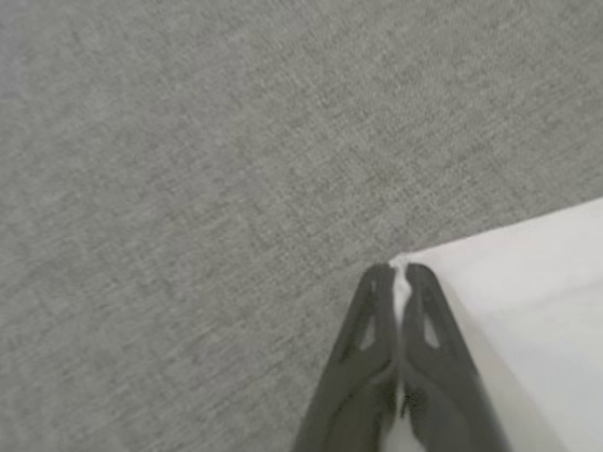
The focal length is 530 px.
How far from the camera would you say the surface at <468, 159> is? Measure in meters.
0.106
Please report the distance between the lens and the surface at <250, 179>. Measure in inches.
4.5
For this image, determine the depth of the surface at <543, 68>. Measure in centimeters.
10.9
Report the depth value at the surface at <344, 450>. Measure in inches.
2.6
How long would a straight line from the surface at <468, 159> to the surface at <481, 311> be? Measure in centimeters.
3.2
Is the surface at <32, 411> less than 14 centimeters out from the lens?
Yes
